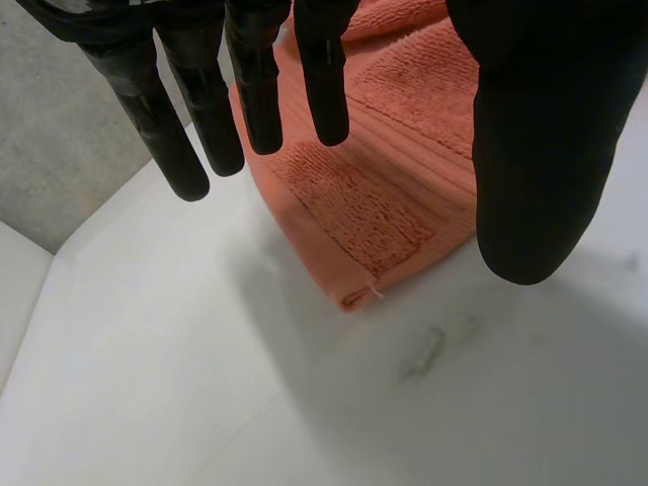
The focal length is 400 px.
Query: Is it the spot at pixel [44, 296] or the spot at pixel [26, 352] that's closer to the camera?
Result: spot at pixel [26, 352]
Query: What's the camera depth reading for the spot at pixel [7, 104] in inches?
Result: 19.6
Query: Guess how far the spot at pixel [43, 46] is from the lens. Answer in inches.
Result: 19.3
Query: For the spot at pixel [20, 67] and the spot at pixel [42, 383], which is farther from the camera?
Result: spot at pixel [20, 67]
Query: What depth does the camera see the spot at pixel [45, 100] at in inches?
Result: 20.1
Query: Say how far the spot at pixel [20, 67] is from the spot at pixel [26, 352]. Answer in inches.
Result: 14.3
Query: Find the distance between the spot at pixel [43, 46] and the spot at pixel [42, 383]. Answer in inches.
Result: 17.0
